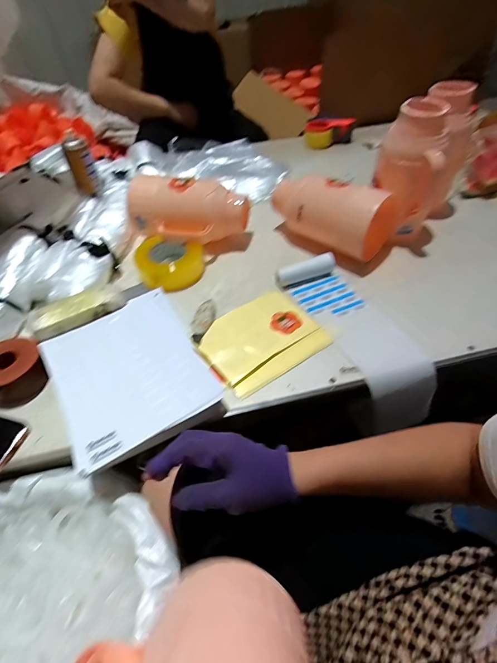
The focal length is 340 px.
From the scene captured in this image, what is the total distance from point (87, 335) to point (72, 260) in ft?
0.722

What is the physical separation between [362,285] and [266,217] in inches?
11.93

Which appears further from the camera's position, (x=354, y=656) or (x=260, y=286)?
(x=260, y=286)

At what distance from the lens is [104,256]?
703 mm

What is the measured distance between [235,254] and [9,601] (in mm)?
656

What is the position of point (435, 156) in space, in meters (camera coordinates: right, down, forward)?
(0.350, -0.326, 0.639)

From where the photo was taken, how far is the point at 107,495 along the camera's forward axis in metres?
0.466

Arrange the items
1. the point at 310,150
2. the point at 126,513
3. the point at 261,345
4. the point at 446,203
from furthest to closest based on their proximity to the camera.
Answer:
the point at 310,150, the point at 446,203, the point at 261,345, the point at 126,513

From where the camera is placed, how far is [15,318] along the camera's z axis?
62.6 centimetres

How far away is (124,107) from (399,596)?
140.9 cm

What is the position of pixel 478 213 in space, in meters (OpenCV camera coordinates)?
(0.555, -0.285, 0.827)

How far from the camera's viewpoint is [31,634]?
389 mm

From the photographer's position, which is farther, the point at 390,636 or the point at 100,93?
the point at 100,93

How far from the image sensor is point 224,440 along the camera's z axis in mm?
368

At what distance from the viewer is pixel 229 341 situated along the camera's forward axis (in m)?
0.589

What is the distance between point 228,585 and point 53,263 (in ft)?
2.133

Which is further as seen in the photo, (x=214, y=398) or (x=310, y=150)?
(x=310, y=150)

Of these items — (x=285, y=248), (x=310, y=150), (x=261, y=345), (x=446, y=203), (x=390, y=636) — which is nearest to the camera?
(x=390, y=636)

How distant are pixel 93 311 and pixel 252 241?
15.16 inches

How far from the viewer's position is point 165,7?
1033 mm

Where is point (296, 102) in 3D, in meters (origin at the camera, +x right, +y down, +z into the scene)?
(0.180, -0.857, 1.279)

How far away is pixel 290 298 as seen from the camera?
0.658 meters

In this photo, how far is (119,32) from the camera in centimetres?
103.4
